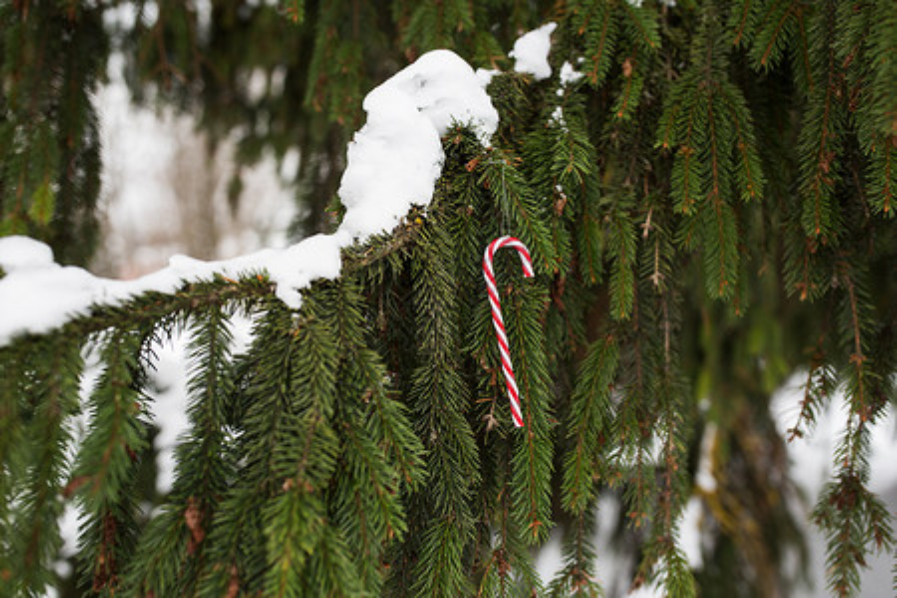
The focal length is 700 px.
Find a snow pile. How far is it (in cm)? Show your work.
Pixel: (409, 140)
Edges: (347, 232), (463, 60)
Size in pixels = sqrt((463 - 347)**2 + (232 - 60)**2) = 207 px
Physical size ~ 16.0 cm
Distance from the camera = focal length * physical size / size in pixels = 700 * 16.0 / 207 = 54.1 cm
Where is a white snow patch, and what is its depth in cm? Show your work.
Pixel: (535, 52)
Edges: (527, 72), (545, 24)
Size in pixels = sqrt((545 - 527)**2 + (72 - 24)**2) = 51 px
Physical size ~ 4.5 cm
Distance from the camera = focal length * physical size / size in pixels = 700 * 4.5 / 51 = 61.8 cm
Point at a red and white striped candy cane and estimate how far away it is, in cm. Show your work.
Pixel: (499, 315)
Edges: (501, 238), (515, 425)
Size in pixels = sqrt((515 - 501)**2 + (425 - 238)**2) = 188 px
Physical size ~ 13.6 cm
Distance from the camera = focal length * physical size / size in pixels = 700 * 13.6 / 188 = 50.6 cm
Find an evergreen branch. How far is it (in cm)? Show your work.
Pixel: (535, 417)
Edges: (529, 288), (535, 543)
Size in pixels = sqrt((535 - 529)**2 + (543 - 288)**2) = 255 px
Physical size ~ 18.5 cm
Distance from the camera = focal length * physical size / size in pixels = 700 * 18.5 / 255 = 50.8 cm
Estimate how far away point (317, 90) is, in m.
0.785
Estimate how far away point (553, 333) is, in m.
0.591
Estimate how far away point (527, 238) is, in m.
0.530
